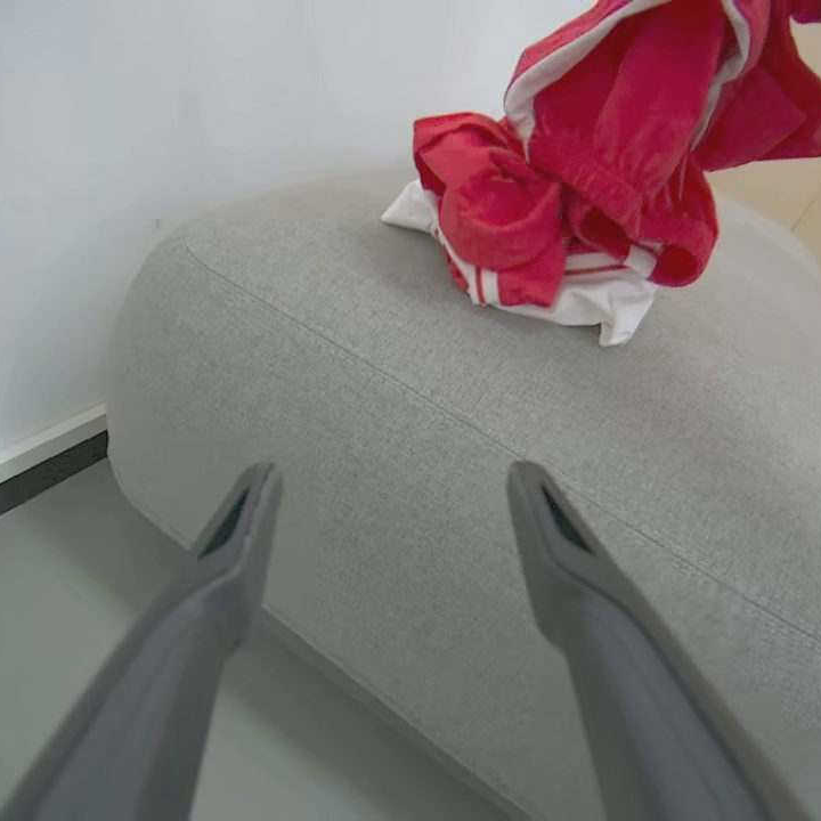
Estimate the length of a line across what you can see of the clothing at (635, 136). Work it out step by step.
Actual span ≈ 13.5 cm
Edges: (547, 36), (718, 229)
Span in pixels = √((718 − 547)² + (229 − 36)²) = 258 px
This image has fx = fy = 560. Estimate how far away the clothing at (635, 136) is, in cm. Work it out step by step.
Depth = focal length × actual span / span in pixels = 560 × 13.5 / 258 = 29.3 cm
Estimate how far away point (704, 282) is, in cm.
46.4
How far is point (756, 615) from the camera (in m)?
0.268
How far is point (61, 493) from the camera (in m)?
0.570
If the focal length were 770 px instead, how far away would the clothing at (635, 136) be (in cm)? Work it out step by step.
Depth = focal length × actual span / span in pixels = 770 × 13.5 / 258 = 40.3 cm
